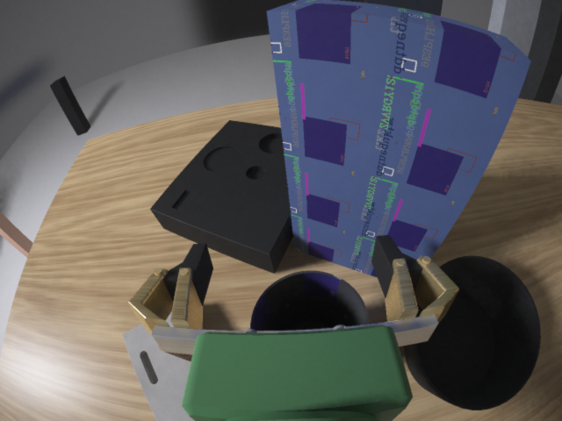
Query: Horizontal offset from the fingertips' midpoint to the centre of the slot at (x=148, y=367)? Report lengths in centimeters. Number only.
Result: 14.0
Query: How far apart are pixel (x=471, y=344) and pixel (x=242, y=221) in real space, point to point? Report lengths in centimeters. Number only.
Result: 24.0
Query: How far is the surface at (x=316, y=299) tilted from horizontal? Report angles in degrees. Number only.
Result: 88
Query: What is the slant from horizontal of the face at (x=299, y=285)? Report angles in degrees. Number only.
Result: 89
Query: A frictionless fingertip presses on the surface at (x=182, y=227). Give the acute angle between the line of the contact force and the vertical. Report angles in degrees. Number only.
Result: 90
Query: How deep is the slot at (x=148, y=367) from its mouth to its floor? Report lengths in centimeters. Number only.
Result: 0.5
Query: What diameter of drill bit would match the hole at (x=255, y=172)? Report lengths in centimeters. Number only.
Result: 2.1
